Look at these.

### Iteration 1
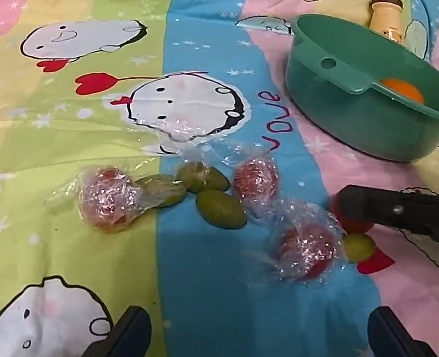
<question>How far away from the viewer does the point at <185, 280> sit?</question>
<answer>14.5 cm</answer>

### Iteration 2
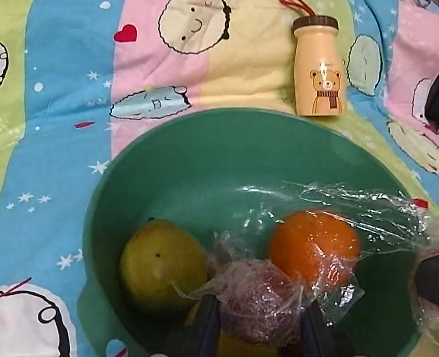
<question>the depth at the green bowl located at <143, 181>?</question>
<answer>20.6 cm</answer>
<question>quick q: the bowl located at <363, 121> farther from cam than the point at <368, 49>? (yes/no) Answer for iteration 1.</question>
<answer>no</answer>

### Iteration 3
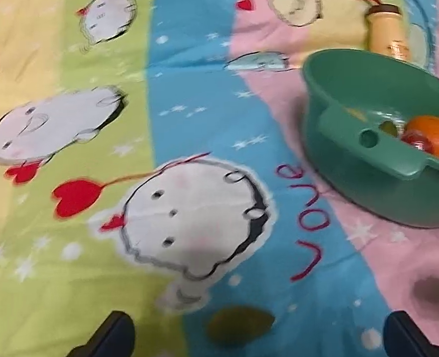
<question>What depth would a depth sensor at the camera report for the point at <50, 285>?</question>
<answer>15.3 cm</answer>
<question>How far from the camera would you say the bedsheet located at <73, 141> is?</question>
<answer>26.5 cm</answer>
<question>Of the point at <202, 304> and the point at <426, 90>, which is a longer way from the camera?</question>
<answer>the point at <426, 90></answer>
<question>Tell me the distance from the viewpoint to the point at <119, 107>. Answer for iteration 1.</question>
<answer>23.7 cm</answer>
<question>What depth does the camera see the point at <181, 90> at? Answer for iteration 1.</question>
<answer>26.9 cm</answer>
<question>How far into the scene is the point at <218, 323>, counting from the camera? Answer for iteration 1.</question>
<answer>13.1 cm</answer>
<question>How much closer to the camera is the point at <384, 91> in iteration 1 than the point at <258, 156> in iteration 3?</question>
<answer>5.8 cm</answer>
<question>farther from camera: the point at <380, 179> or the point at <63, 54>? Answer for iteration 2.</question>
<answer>the point at <63, 54></answer>
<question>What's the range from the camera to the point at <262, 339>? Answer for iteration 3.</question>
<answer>13.6 cm</answer>
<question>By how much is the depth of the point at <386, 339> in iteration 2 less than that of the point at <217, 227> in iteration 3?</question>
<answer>6.4 cm</answer>
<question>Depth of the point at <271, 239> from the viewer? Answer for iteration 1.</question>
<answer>16.4 cm</answer>
